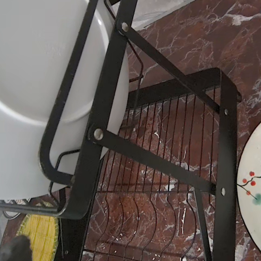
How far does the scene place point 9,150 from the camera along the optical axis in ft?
0.601

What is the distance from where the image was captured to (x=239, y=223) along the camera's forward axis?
355 mm

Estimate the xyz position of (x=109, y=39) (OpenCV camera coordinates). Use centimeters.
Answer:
(-1.7, -7.5, 23.6)

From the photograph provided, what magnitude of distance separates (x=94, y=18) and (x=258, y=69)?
284mm

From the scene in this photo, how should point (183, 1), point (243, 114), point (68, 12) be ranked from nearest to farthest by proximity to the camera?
1. point (68, 12)
2. point (243, 114)
3. point (183, 1)

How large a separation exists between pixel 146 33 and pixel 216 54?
0.768ft

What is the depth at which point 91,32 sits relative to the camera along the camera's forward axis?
223 mm

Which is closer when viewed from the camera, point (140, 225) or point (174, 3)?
point (140, 225)

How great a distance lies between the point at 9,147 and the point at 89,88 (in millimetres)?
69

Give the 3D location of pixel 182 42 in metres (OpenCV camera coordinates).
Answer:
(0.108, -0.170, 0.540)

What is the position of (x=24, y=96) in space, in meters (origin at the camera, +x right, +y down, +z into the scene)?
(-0.066, -0.022, 0.185)

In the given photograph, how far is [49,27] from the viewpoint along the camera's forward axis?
0.199 metres

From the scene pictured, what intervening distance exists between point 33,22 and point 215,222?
25.5cm

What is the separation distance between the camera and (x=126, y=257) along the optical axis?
0.475 meters

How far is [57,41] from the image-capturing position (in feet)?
0.666

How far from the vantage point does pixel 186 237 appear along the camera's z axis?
40.6 centimetres

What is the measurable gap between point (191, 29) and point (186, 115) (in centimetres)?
18.2

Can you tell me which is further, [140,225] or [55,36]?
[140,225]

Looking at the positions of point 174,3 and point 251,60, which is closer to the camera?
point 251,60

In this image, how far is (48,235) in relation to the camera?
63.4cm

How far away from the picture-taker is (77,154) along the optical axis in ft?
0.688

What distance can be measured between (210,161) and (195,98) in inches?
4.27

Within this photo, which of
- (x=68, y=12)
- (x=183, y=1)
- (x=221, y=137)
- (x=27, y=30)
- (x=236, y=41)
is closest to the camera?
(x=27, y=30)
